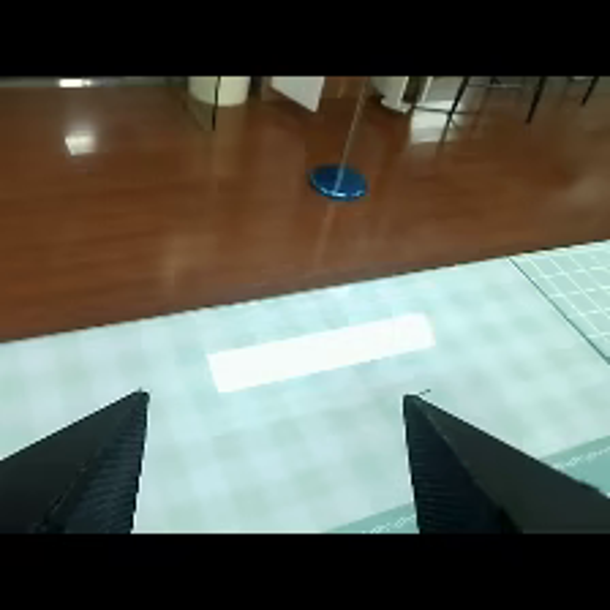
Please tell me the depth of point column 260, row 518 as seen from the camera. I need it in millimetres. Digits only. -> 737
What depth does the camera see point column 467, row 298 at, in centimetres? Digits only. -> 107.4
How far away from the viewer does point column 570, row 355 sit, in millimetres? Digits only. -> 1019
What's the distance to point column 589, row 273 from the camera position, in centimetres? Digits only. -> 118.3
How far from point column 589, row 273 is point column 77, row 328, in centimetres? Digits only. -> 89.2
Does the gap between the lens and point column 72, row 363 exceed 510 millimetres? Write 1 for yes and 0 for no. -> 1
